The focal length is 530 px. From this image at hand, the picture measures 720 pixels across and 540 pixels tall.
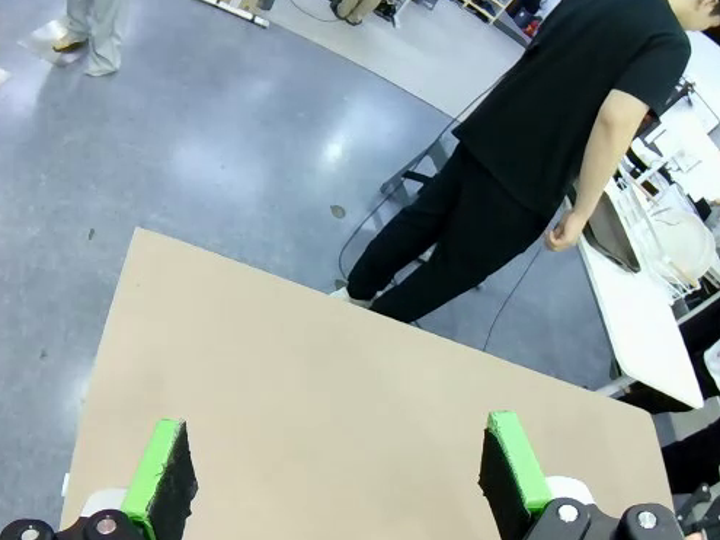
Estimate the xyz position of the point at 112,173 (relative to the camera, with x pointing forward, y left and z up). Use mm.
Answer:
(1626, 829, 329)

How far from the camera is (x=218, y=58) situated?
2.38 m

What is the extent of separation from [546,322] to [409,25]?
9.549ft

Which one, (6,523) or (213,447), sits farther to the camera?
(6,523)

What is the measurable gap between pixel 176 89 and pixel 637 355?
1.98 m

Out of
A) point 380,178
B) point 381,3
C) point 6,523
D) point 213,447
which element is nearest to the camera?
point 213,447

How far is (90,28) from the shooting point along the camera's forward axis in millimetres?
1767

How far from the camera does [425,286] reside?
1374mm

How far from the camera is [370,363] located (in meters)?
0.70

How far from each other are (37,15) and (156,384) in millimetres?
2223

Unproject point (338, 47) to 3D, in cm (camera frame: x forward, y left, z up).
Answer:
(318.8, 12.7, 143.0)

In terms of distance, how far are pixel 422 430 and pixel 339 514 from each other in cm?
18.5

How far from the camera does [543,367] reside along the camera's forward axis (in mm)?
2554

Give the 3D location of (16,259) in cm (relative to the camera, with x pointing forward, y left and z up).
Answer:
(126.4, 96.0, 3.4)

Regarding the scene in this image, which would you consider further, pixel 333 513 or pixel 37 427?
pixel 37 427

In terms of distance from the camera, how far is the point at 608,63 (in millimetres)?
915

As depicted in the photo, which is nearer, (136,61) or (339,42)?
(136,61)

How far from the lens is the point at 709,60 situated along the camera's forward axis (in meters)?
4.57

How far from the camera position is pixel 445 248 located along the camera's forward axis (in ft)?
4.26

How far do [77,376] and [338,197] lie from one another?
1354 millimetres

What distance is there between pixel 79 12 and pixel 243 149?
0.93 metres

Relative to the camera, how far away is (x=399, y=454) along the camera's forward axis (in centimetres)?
63.5

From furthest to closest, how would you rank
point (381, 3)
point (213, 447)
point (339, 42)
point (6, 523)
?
point (381, 3) → point (339, 42) → point (6, 523) → point (213, 447)
